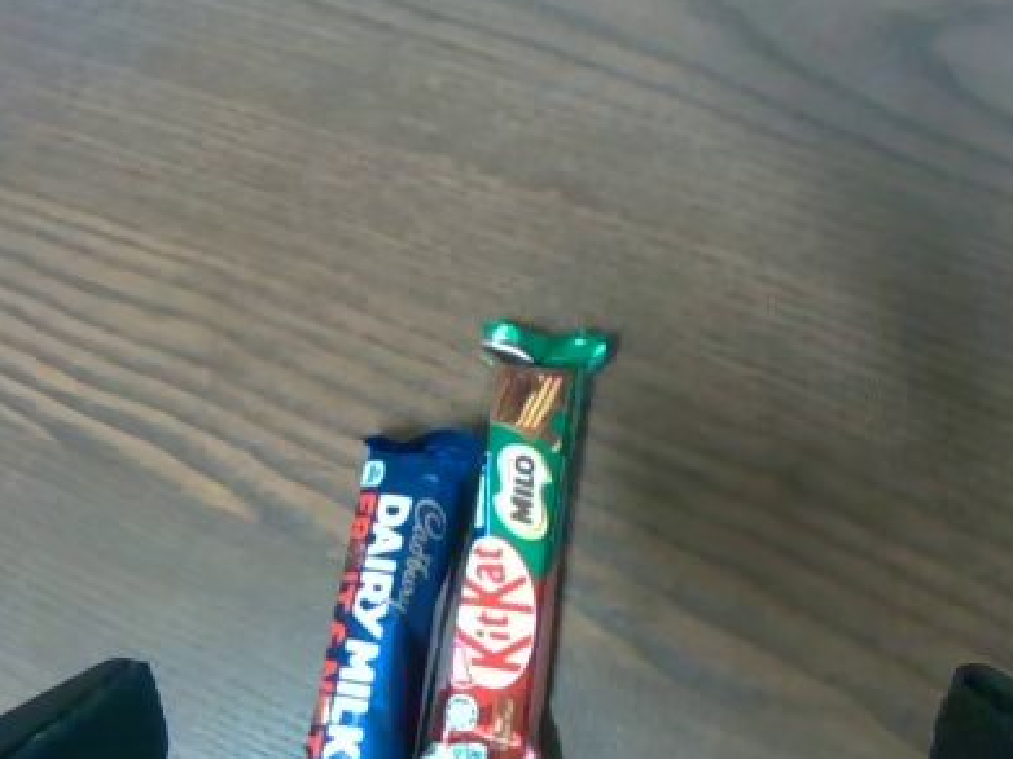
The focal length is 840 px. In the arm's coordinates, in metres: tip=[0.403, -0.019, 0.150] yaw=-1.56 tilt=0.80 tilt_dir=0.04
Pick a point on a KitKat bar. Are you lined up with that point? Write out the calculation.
KitKat bar: pixel (478, 755)
Spot straight below the gripper: (551, 707)
Offset right in the image ≈ -0.019 m
Offset up in the image ≈ -0.012 m
Image right, in the arm's axes = (cos(yaw), sin(yaw)) = (cos(-1.56), sin(-1.56)) = (0.011, -1.000)
Image up, in the arm's axes = (-sin(yaw), cos(yaw)) = (1.000, 0.011)
Move = offset right × image right + offset up × image up = -0.019 × (0.011, -1.000) + (-0.012) × (1.000, 0.011) = (-0.012, 0.019) m
Goal = tip + move = (0.403, -0.019) + (-0.012, 0.019) = (0.391, 0.000) m
Distance to move = √((-0.012)² + 0.019²) = 0.022 m
Lined up (within 0.02 m)? 0.022 ≥ 0.02, so no
